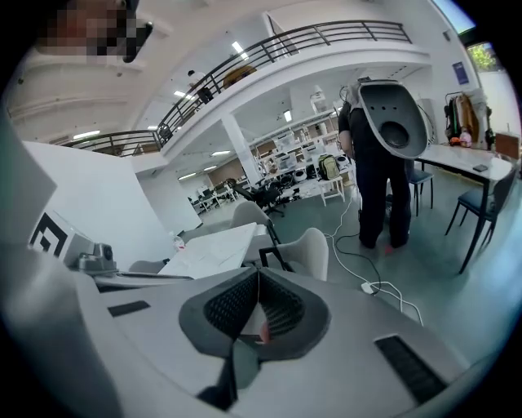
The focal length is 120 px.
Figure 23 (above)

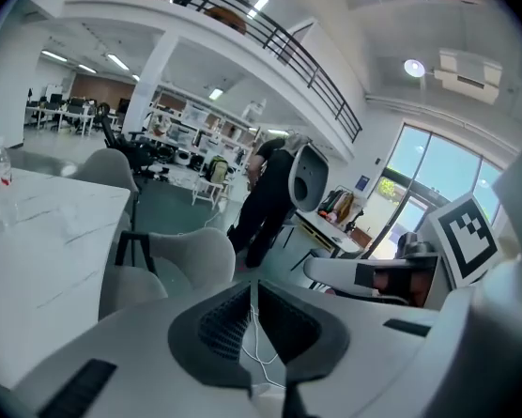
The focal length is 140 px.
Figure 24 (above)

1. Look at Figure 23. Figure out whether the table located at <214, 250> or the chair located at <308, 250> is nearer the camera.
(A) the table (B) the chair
B
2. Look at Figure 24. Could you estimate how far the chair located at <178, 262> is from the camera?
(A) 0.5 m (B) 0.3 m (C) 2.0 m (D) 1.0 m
A
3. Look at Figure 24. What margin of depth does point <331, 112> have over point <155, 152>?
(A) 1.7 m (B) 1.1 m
B
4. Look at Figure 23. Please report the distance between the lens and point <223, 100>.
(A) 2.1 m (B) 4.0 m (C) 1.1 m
A
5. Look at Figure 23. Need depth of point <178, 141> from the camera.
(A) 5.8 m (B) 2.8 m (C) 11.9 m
B
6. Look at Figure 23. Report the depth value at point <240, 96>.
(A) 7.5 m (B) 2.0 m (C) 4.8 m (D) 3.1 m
B
